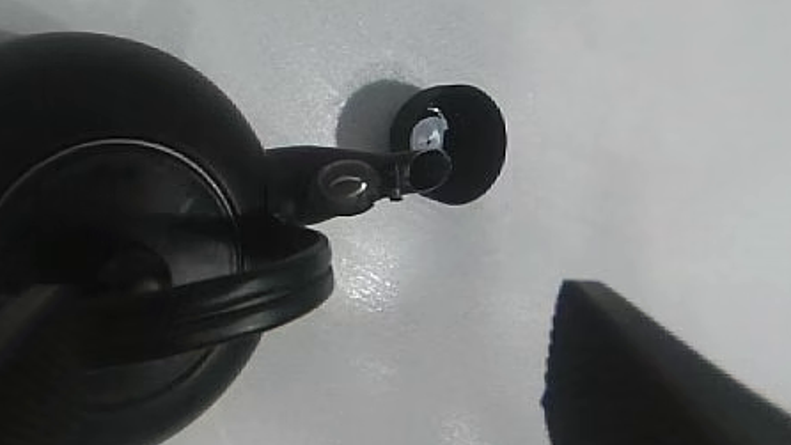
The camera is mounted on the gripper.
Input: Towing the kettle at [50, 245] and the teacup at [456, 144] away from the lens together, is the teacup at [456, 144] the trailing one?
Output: No
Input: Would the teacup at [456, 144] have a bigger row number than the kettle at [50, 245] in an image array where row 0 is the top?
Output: No
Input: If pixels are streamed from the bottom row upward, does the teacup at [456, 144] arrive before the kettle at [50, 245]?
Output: No
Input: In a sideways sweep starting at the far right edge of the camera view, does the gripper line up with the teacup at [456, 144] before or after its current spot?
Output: Before
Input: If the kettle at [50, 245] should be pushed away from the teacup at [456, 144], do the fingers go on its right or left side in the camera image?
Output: Right
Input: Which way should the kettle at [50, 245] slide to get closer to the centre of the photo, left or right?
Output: Right
